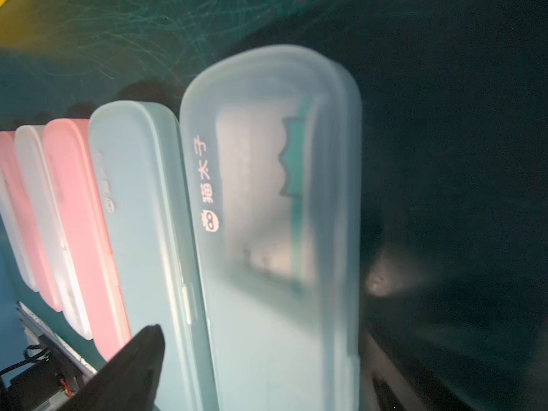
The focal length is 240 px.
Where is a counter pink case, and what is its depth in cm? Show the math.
Position in the image: (5, 153)
Edge pixels: (1, 131), (49, 306)
Apparent size = √((49 − 1)² + (306 − 131)²) = 181 px
True size ≈ 21.2 cm
Depth = focal length × true size / apparent size = 240 × 21.2 / 181 = 28.1 cm
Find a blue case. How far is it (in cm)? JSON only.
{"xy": [133, 129], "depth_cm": 13.1}
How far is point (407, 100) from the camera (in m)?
0.076
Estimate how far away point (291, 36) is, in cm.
9.0
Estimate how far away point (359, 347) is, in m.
0.103
